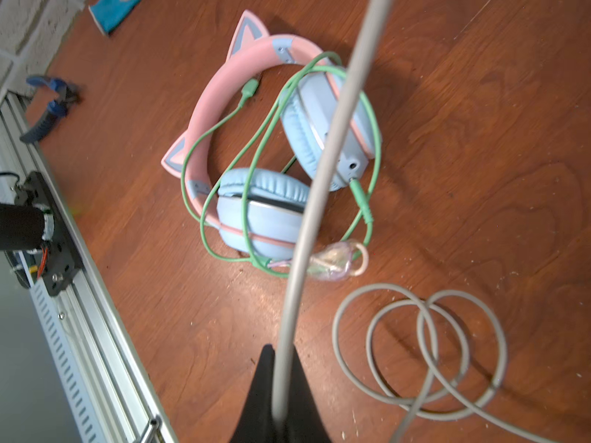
From the lens, point (329, 185) is about 2.4 inches away.
The scene depth at the pink cat-ear headphones @ (260, 207) is 6.5 inches.
The photo places point (119, 232) at a depth of 12.5 inches.
Along the depth axis, point (51, 157) lies beyond point (572, 285) by 8.1 inches.
